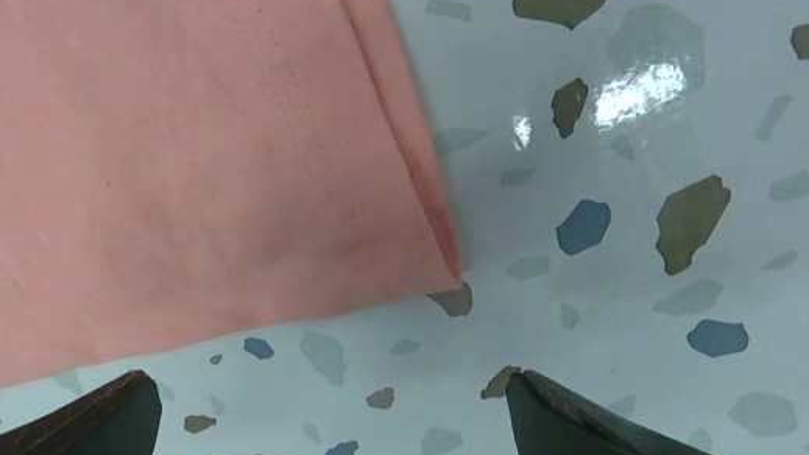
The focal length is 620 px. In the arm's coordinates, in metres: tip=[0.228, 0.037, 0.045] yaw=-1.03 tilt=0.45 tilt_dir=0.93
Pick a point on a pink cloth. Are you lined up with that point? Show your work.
Pink cloth: at (114, 142)
Going straight down, the gripper lands at: (356, 315)
Gap right in the picture ≈ -0.067 m
Gap up in the picture ≈ 0.050 m
Picture right, in the arm's axes = (cos(yaw), sin(yaw)) = (cos(-1.03), sin(-1.03)) = (0.515, -0.857)
Picture up, in the arm's axes = (-sin(yaw), cos(yaw)) = (0.857, 0.515)
Move = gap right · picture right + gap up · picture up = -0.067 · (0.515, -0.857) + 0.050 · (0.857, 0.515) = (0.008, 0.083) m
Target = tip + move = (0.228, 0.037) + (0.008, 0.083) = (0.236, 0.120) m
Length of the move = √(0.008² + 0.083²) = 0.083 m
Lined up (within 0.02 m)? 0.083 ≥ 0.02, so no
